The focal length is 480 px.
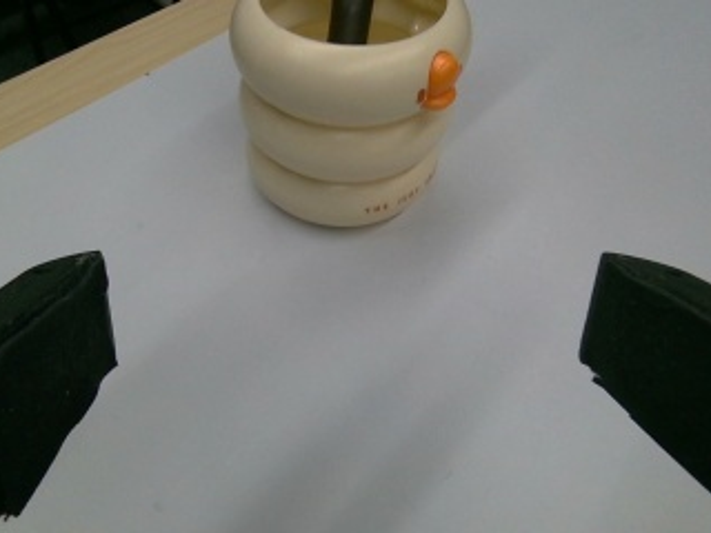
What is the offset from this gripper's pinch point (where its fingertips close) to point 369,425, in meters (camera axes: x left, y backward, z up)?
(-0.006, -0.085, -0.062)

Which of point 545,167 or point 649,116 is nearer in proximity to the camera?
point 545,167

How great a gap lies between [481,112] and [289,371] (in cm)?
21.0

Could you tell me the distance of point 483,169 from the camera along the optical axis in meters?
0.285

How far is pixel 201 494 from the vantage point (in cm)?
17.6

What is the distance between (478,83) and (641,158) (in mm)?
110

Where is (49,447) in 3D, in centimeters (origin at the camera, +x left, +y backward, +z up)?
(4.6, -6.9, -2.8)

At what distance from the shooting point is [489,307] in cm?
23.3

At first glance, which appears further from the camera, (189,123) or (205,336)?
(189,123)

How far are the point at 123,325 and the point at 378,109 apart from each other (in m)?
0.146

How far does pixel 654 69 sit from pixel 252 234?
1.010ft

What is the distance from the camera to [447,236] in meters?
0.256

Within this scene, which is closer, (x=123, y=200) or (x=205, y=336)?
(x=205, y=336)

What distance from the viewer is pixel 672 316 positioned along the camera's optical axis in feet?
0.256

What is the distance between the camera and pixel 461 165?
0.286 metres

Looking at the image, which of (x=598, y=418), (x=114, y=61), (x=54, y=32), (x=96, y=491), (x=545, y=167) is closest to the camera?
(x=96, y=491)

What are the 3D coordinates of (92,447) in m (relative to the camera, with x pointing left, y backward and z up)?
(0.104, -0.181, -0.072)

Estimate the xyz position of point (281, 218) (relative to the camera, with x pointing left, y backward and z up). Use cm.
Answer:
(4.0, -25.3, 2.5)

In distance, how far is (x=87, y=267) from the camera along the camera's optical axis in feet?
0.270

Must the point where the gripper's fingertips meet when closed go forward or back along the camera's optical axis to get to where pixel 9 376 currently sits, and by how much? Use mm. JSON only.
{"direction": "back", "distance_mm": 52}

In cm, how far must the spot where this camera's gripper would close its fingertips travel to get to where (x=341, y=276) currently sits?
12.4

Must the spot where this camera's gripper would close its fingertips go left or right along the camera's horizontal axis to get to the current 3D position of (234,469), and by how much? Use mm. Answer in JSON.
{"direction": "left", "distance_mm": 47}

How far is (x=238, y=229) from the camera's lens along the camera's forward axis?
0.247 meters

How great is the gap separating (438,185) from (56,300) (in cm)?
23.0

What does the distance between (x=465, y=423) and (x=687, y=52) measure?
339 millimetres

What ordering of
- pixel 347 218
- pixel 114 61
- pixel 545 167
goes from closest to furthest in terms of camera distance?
pixel 347 218
pixel 545 167
pixel 114 61

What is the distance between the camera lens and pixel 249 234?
0.808 ft
